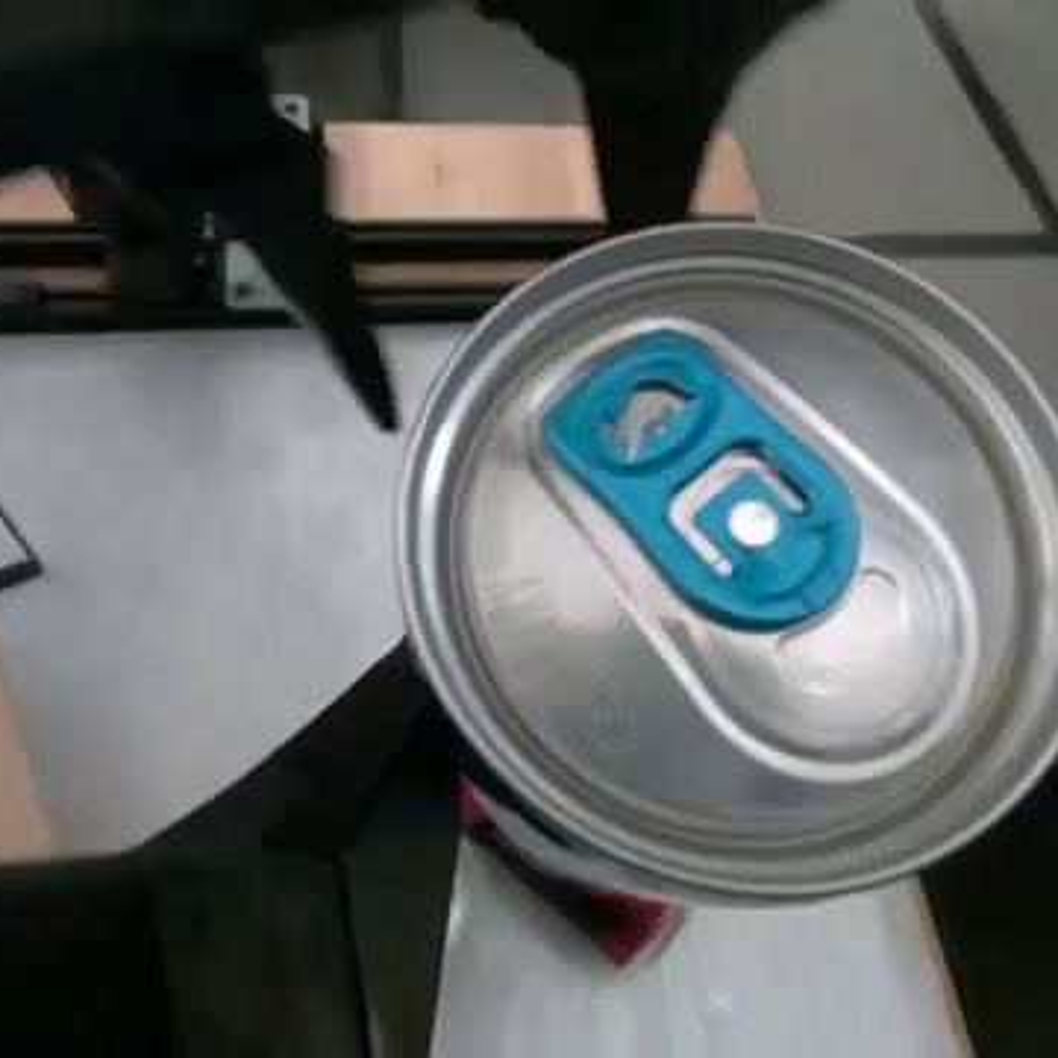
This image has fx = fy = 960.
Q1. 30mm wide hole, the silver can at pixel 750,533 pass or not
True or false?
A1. false

